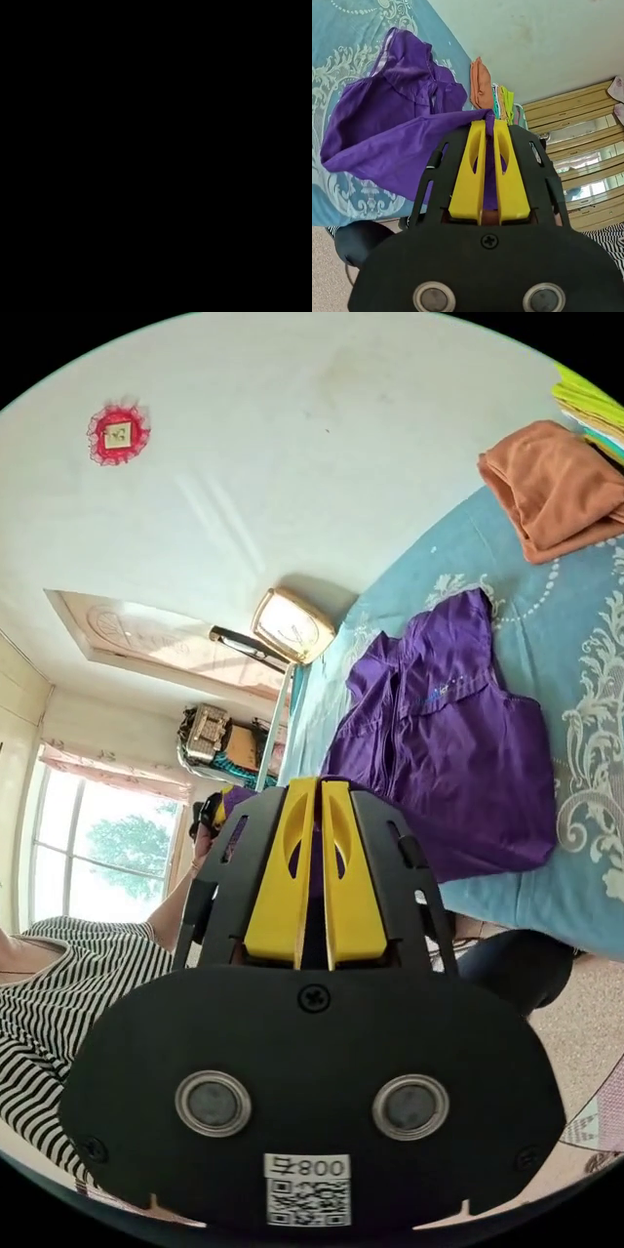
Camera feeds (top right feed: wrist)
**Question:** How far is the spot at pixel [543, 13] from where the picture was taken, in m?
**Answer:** 0.67 m

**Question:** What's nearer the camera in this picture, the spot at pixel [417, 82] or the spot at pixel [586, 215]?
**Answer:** the spot at pixel [417, 82]

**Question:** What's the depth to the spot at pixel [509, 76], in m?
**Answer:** 1.45 m

